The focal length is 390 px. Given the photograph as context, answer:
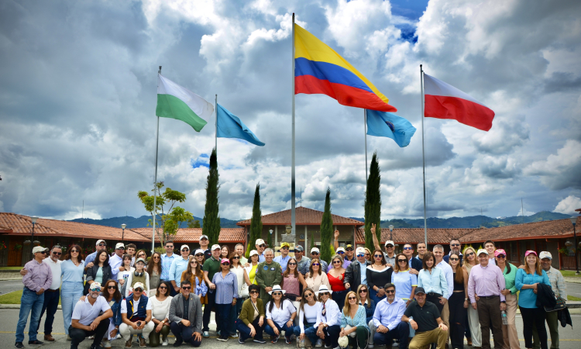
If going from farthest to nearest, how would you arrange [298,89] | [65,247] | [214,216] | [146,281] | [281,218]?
[281,218]
[65,247]
[214,216]
[298,89]
[146,281]

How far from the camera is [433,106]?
12.8 m

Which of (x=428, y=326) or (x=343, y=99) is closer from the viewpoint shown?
(x=428, y=326)

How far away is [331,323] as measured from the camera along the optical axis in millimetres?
7438

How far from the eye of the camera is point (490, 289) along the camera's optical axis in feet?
23.6

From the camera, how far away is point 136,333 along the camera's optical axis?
7426 mm

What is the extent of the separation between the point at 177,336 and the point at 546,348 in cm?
671

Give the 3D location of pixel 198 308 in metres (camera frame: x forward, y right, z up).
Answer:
(7.74, -1.82, -2.64)

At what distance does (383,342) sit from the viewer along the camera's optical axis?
7.18m

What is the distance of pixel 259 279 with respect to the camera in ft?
27.1

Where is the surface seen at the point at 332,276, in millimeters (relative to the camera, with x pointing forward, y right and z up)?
(8289, 894, -2158)

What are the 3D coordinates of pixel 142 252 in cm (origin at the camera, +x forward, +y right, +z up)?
(870, -330, -173)

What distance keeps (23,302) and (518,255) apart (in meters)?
34.4

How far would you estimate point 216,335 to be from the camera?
852cm

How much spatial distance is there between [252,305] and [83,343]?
3344mm

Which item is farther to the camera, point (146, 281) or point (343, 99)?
point (343, 99)

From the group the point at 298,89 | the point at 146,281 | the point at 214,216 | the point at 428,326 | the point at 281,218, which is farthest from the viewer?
the point at 281,218

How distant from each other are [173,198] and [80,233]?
7.52 meters

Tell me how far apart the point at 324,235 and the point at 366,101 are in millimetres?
21331

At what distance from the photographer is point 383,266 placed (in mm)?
7758

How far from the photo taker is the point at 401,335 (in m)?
7.08

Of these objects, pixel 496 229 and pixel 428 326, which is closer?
pixel 428 326

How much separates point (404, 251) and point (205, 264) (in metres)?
4.24
